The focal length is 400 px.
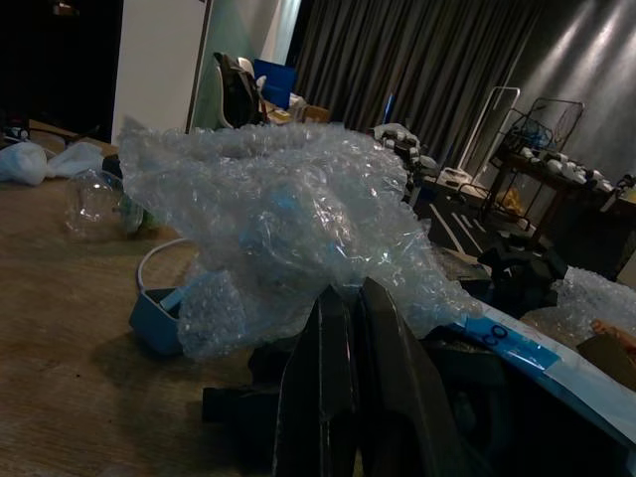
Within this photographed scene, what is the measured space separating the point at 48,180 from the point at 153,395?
34.2cm

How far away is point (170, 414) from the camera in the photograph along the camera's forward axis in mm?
237

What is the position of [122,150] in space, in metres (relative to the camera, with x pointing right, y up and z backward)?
(-0.074, 0.032, -0.153)

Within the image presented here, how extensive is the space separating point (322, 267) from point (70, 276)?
298 millimetres

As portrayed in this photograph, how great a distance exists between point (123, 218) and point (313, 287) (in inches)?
13.93

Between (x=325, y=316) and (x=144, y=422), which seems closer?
(x=325, y=316)

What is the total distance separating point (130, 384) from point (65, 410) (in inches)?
1.40

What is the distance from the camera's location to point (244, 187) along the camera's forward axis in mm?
127

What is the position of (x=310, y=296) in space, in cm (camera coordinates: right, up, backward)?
(-0.2, -1.7, -11.0)

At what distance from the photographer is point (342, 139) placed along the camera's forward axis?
16.6cm

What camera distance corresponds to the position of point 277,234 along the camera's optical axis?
112mm

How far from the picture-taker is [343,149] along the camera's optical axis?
15.6 centimetres

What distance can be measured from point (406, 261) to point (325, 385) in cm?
6.1

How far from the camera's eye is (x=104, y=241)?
0.380m

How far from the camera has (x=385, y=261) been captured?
11.6 centimetres

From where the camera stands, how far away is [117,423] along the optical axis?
22.3 cm

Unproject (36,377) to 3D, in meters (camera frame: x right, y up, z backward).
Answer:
(-0.163, -0.083, -0.235)

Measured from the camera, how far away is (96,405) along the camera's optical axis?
228 millimetres

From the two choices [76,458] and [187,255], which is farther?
[187,255]

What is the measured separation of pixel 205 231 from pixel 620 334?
434 mm

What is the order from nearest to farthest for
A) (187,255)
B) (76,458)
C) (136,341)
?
(76,458) < (136,341) < (187,255)

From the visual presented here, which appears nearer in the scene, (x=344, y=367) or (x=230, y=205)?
(x=344, y=367)

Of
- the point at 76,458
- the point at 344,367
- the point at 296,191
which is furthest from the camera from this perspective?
the point at 76,458
